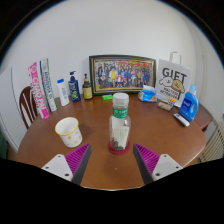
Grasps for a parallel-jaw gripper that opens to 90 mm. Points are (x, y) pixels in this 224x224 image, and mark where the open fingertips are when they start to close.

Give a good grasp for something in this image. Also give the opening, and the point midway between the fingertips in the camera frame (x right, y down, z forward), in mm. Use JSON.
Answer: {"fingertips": [[108, 111], [132, 103]], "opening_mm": 76, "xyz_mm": [23, -11, 227]}

